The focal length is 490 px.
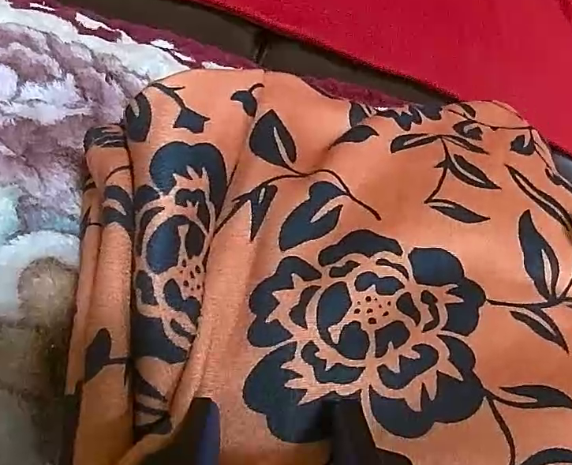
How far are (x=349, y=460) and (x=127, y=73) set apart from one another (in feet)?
0.831

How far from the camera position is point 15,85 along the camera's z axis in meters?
0.207

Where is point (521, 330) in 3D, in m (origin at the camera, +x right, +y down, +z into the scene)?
(0.081, 0.032, 0.149)

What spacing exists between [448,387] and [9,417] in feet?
0.412

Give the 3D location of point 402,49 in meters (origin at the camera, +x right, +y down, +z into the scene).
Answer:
(0.119, -0.188, 0.458)

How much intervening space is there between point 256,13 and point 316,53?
71mm

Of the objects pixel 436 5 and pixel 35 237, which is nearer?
pixel 35 237

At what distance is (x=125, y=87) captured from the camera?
10.14 inches

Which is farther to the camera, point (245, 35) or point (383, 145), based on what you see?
point (245, 35)

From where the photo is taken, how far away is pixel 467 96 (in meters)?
0.486

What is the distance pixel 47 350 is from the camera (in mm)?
132

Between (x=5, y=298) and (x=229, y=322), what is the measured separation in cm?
7.5

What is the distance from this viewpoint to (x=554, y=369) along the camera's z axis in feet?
0.457

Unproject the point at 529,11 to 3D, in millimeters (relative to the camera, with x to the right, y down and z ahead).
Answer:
(295, -275, 489)

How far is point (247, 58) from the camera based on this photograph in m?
0.429

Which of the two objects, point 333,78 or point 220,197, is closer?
point 220,197

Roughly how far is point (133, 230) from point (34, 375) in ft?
0.174

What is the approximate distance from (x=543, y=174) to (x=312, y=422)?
0.180 metres

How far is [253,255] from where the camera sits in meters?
0.140

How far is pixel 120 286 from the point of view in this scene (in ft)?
0.413

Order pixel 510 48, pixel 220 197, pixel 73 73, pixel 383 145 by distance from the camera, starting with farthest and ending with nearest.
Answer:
pixel 510 48
pixel 73 73
pixel 383 145
pixel 220 197

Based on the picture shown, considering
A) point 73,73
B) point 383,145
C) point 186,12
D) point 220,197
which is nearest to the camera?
point 220,197

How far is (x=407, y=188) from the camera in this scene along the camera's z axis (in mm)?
178
